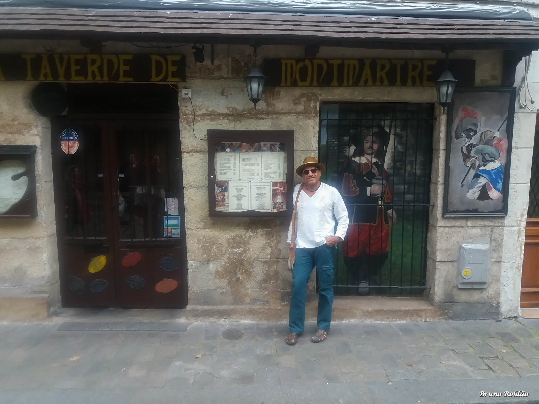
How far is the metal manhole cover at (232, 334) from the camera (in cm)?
439.1
